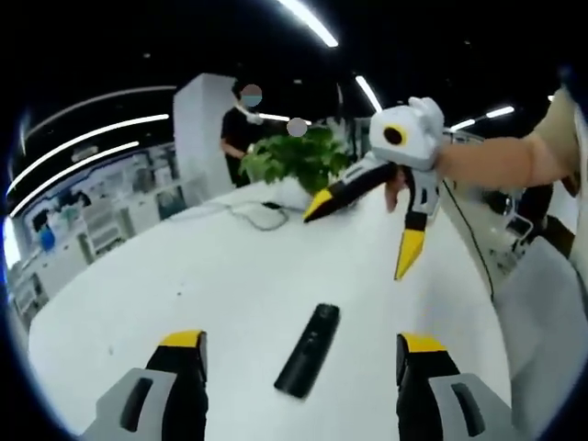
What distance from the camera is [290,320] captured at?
0.281 meters

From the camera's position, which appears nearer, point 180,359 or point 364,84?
point 180,359

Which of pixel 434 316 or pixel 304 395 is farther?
pixel 434 316

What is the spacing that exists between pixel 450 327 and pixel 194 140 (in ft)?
10.664

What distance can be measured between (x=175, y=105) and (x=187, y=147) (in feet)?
2.989

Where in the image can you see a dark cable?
(249, 213)

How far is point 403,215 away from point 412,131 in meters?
0.543

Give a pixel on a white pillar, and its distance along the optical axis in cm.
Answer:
(197, 129), 222.1 cm

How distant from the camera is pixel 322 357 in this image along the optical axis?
0.214m

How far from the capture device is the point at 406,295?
0.304 m

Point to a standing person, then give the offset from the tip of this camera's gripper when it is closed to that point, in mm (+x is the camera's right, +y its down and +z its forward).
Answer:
[237, 138], offset (-510, -812, 1181)

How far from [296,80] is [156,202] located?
3.445 m

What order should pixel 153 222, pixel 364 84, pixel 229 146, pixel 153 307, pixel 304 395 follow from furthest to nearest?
1. pixel 364 84
2. pixel 153 222
3. pixel 229 146
4. pixel 153 307
5. pixel 304 395

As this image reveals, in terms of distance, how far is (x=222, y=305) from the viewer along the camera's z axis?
1.021 feet

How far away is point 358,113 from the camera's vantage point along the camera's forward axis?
10.965ft

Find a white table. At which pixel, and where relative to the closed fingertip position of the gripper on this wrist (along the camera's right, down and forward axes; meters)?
(184, 285), offset (-0.259, 0.056, 0.234)

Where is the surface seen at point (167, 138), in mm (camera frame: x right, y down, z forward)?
(-2549, -1843, 2627)

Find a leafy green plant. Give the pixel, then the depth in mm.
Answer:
(294, 161), 580 mm

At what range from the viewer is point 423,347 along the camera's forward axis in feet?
0.240

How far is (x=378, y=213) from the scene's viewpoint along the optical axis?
663 mm

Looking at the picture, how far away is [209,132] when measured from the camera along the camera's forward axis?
7.396 feet

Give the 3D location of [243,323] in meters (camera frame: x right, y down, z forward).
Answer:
(-0.096, 0.138, 0.275)
